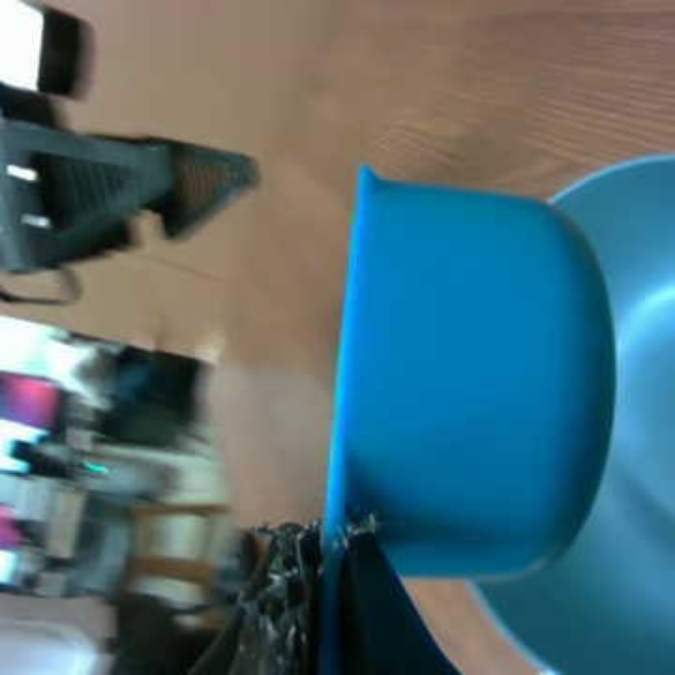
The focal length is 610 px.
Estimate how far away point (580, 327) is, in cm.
10.5
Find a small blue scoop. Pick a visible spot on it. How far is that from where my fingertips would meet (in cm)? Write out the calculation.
Where the fingertips would meet: at (339, 558), depth: about 9.5 cm
Small blue scoop: at (477, 372), depth: about 10.0 cm
Forward = object depth - fingertip depth = 10.0 - 9.5 = 0.5 cm
Right of the fingertips: about 2.3 cm
Down from the fingertips: about -2.9 cm
Distance = sqrt(forward^2 + right^2 + down^2) = sqrt(0.5^2 + 2.3^2 + (-2.9)^2) = 3.7 cm
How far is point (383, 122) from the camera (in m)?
0.632
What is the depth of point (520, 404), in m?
0.101
